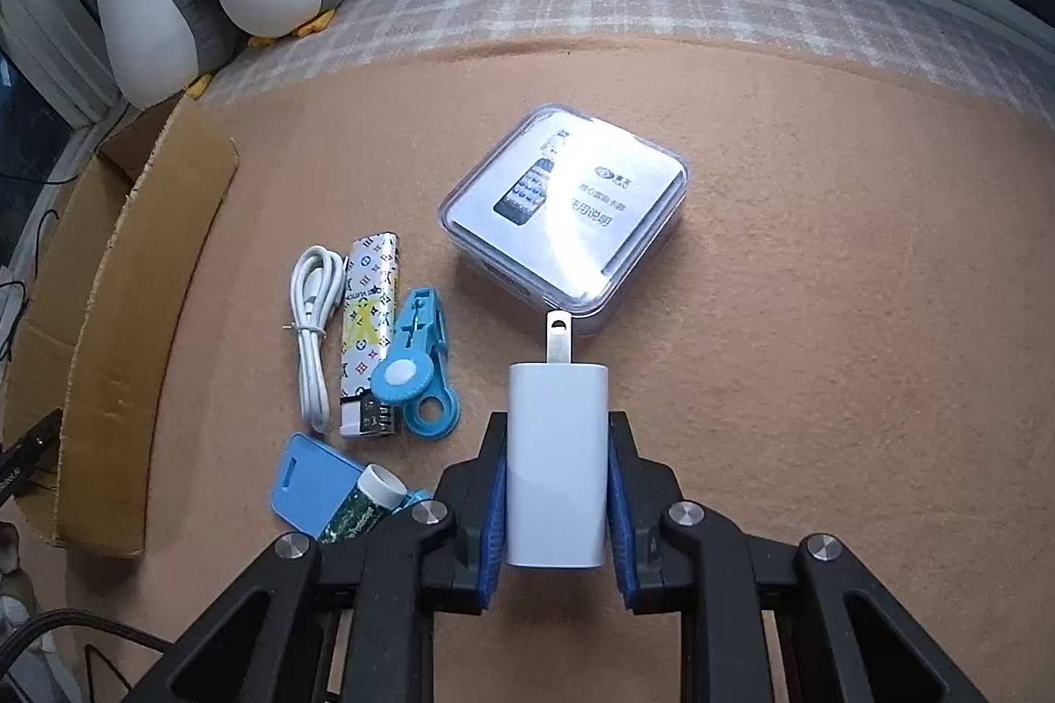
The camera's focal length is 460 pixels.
Pulled directly away from the camera, would the blue tag located at (304, 478) lead the way ahead of the white charger plug?
yes
Would it be a mistake to say the white charger plug is farther from the camera than the patterned power bank?
yes
Does a rightward nudge carry the patterned power bank away from the centre or toward the centre of the image?
toward the centre
A vertical line sweeps across the photo from right to left. Which does it reach last, the white charger plug or the blue tag located at (304, 478)?
the blue tag
After mirroring the image horizontally, which of the two has the smaller x coordinate, the blue tag located at (304, 478) or the white charger plug?
the white charger plug
If your eyes travel down the frame, which of the green tube or the patterned power bank is the final one they meet?
the green tube
